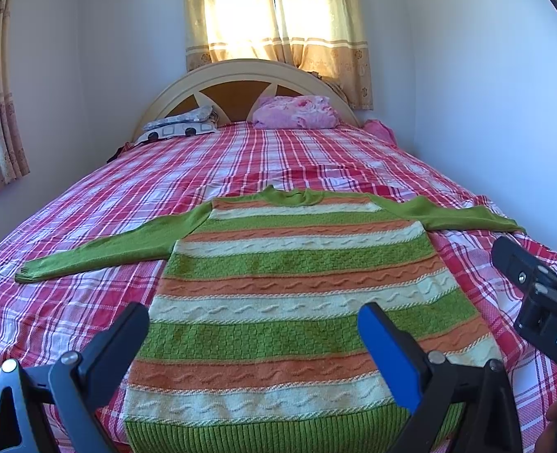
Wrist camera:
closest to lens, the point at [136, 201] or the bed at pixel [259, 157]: point at [136, 201]
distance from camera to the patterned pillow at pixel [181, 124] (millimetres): 1561
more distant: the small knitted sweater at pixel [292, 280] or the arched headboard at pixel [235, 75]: arched headboard
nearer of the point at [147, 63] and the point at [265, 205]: point at [265, 205]
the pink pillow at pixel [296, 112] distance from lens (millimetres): 1497
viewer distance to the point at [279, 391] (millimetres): 195
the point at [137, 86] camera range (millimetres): 1662
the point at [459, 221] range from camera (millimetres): 405
